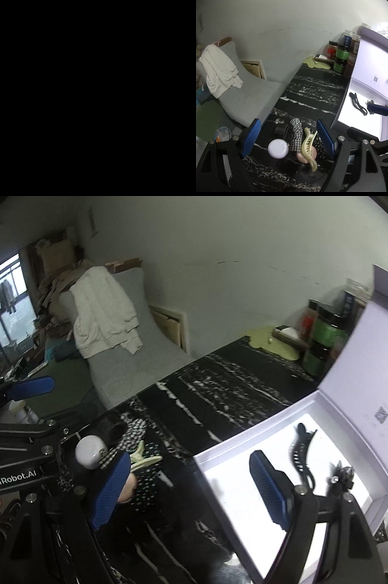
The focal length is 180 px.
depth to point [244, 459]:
9.2 in
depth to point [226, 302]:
24.7 in
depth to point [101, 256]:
52.0 in
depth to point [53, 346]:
55.9 in
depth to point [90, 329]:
27.6 in
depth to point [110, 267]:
33.0 in
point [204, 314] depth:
29.8 in
